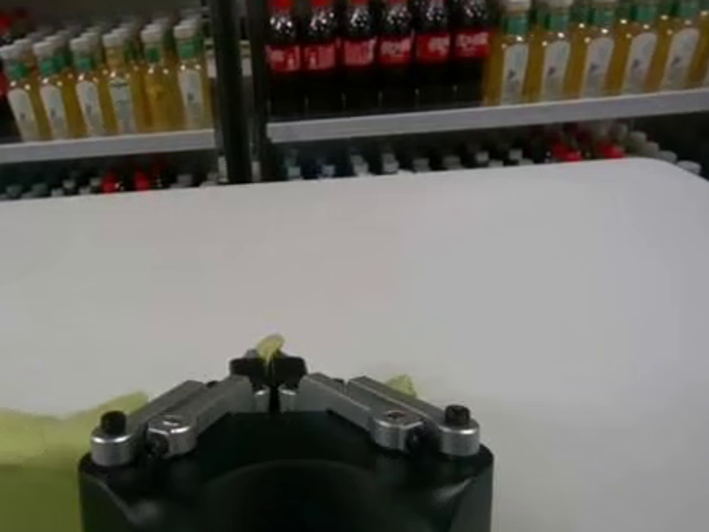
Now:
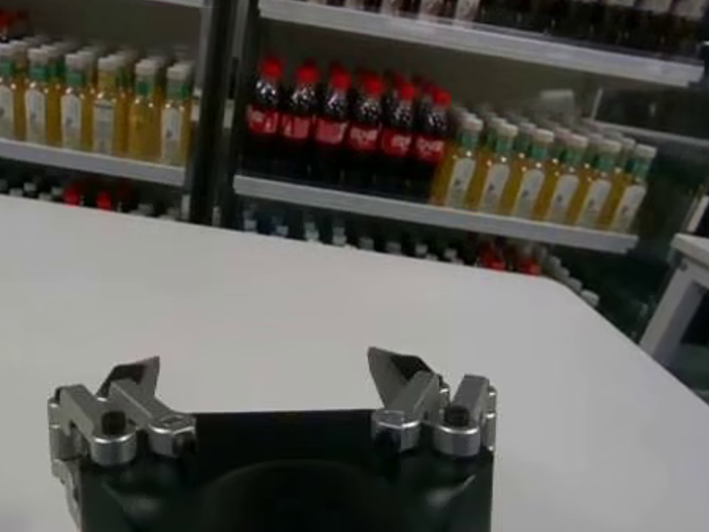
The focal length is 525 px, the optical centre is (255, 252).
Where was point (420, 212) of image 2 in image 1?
[475, 116]
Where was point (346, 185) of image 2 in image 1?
[387, 106]
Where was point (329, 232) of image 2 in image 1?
[378, 161]
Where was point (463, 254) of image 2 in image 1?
[530, 153]
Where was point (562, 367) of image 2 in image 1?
[686, 257]
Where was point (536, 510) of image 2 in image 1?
[695, 441]
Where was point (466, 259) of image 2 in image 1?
[534, 157]
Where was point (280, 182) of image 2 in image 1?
[316, 120]
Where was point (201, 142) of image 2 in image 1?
[224, 98]
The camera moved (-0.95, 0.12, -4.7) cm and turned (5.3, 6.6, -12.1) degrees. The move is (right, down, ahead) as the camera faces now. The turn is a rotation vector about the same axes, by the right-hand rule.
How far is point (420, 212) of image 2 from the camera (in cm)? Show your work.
In image 1: (475, 116)
Lens distortion: small
With the camera's turn undone = (475, 116) rotated by (-5.3, -6.6, 12.1) degrees = (422, 211)
Disparity in x = 422 − 420 = 2 px, too small to triangulate
Depth by eye ≈ 110.8 cm
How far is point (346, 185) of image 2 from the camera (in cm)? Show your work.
In image 1: (387, 106)
Lens distortion: small
With the camera's turn undone = (387, 106) rotated by (-5.3, -6.6, 12.1) degrees = (344, 183)
Disparity in x = 344 − 346 = -2 px, too small to triangulate
Depth by eye ≈ 113.2 cm
